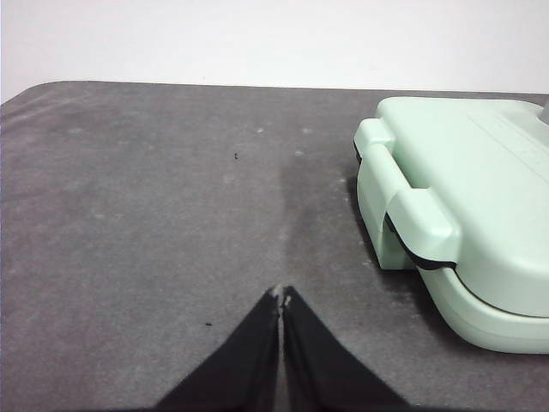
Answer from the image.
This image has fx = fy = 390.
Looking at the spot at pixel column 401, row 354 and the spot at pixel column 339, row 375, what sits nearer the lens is the spot at pixel column 339, row 375.
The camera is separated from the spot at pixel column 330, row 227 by 34.7 centimeters.
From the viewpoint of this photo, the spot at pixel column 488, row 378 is 22.9 centimeters away.
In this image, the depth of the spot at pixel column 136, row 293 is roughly 27.3 centimeters.
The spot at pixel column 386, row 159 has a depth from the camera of 30.1 centimeters.
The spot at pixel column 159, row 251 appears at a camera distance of 31.0 centimeters.
